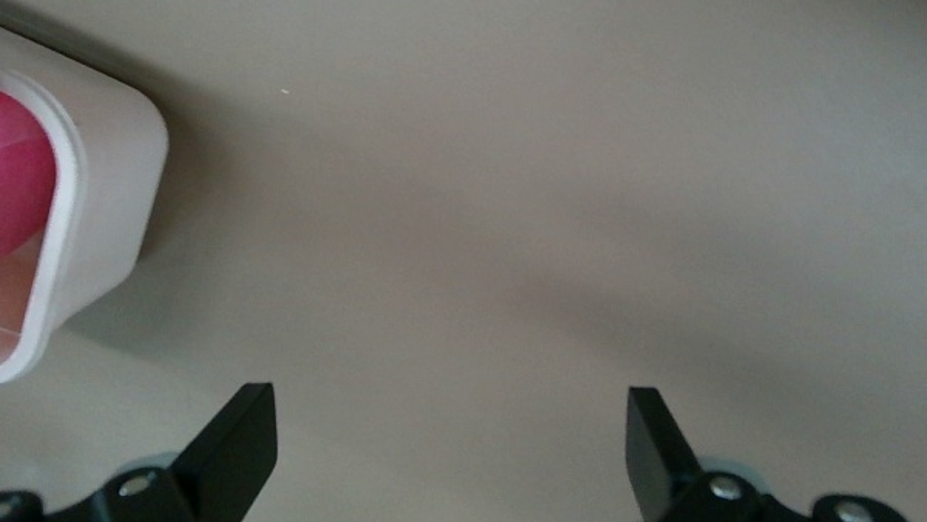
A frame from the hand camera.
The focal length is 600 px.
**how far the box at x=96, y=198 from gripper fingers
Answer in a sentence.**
That's about 36.8 cm.

